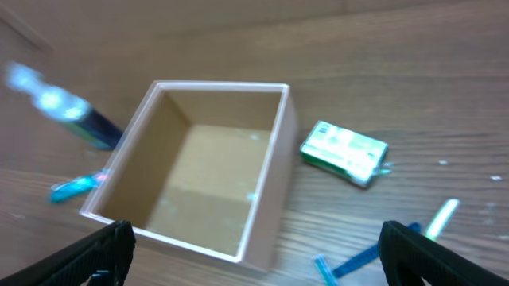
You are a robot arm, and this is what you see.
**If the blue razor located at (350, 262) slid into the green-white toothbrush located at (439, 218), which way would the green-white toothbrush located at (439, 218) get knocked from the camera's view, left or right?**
right

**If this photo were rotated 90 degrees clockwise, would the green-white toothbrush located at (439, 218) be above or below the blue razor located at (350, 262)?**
below

